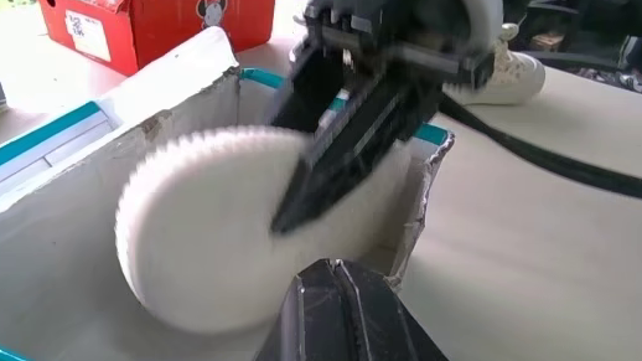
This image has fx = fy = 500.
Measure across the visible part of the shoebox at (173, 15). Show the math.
True size ~ 23.8 cm
Edge pixels: (43, 14), (272, 16)
Apparent size = sqrt((272 - 43)**2 + (16 - 14)**2) = 229 px
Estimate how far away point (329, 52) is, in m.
0.185
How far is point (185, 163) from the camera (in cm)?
14.7
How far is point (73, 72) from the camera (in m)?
0.457
